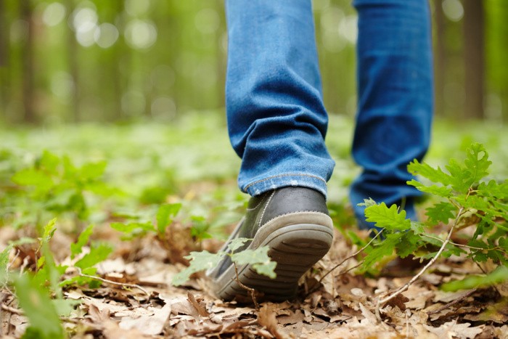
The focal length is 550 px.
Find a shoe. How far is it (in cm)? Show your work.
Pixel: (284, 239)
Edges: (227, 300), (320, 194)
Span in pixels = sqrt((320 - 227)**2 + (300 - 194)**2) = 141 px
Real span ~ 16.9 cm
Depth = focal length * real span / span in pixels = 550 * 16.9 / 141 = 65.9 cm
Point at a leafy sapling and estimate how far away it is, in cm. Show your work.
Pixel: (235, 257)
Edges: (173, 276), (274, 261)
Span in pixels = sqrt((274 - 173)**2 + (276 - 261)**2) = 102 px
Real span ~ 11.6 cm
Depth = focal length * real span / span in pixels = 550 * 11.6 / 102 = 62.5 cm
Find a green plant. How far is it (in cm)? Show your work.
Pixel: (55, 188)
Edges: (9, 199), (101, 177)
Span in pixels = sqrt((101 - 9)**2 + (199 - 177)**2) = 95 px
Real span ~ 16.6 cm
Depth = focal length * real span / span in pixels = 550 * 16.6 / 95 = 96.1 cm
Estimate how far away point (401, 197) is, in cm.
89.2
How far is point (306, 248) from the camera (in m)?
0.647
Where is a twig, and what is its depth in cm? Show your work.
Pixel: (425, 266)
Edges: (379, 305), (463, 207)
Span in pixels = sqrt((463 - 379)**2 + (305 - 207)**2) = 129 px
Real span ~ 15.4 cm
Depth = focal length * real span / span in pixels = 550 * 15.4 / 129 = 65.7 cm
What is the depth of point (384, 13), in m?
0.926
